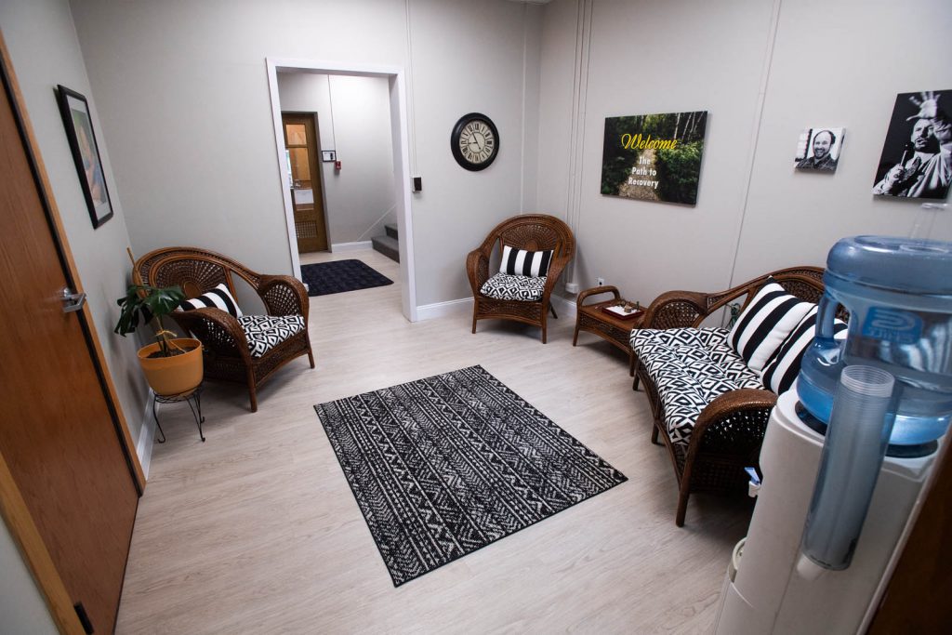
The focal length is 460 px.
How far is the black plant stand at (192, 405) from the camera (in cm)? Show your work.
Edges: (200, 387), (200, 441)
Physical span ≈ 29.4 cm
Span in the image = 441 - 387 = 54 px
Distance from the camera = focal length * physical span / span in the image = 460 * 29.4 / 54 = 250.4 cm
